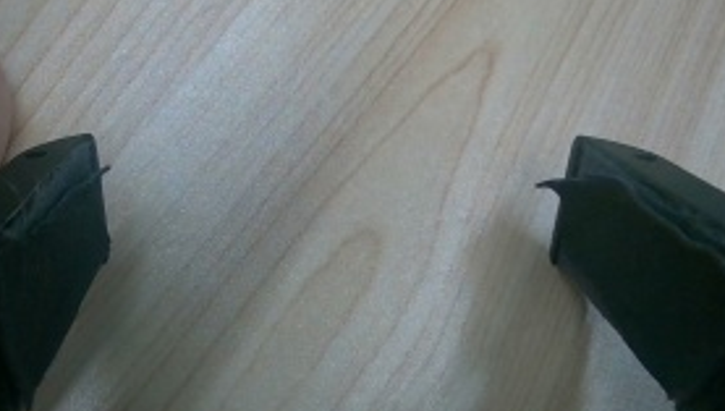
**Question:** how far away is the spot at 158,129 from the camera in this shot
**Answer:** 10.7 centimeters

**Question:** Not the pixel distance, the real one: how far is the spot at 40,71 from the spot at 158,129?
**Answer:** 2.9 centimeters

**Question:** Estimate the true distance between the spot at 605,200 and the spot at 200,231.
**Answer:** 6.6 centimeters

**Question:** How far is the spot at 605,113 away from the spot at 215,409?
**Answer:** 9.4 centimeters

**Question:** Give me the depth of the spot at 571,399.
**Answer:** 10.0 centimeters

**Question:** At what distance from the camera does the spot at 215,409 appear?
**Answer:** 9.1 centimeters

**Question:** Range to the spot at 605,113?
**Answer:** 12.1 centimeters

